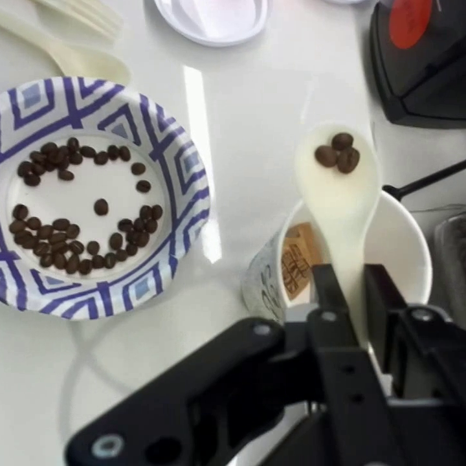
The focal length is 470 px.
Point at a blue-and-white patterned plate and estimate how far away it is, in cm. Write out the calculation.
Pixel: (54, 109)
Endpoints: (74, 77), (74, 319)
Size in the image = 319 - 77 = 242 px
Actual size: about 14.1 cm
Depth = focal length * actual size / size in the image = 470 * 14.1 / 242 = 27.4 cm
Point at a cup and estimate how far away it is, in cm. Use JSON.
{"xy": [396, 250], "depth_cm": 26.1}
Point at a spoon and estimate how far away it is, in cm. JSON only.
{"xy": [338, 195], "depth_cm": 18.6}
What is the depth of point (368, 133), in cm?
39.2
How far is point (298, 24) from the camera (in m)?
0.392
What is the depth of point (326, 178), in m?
0.190
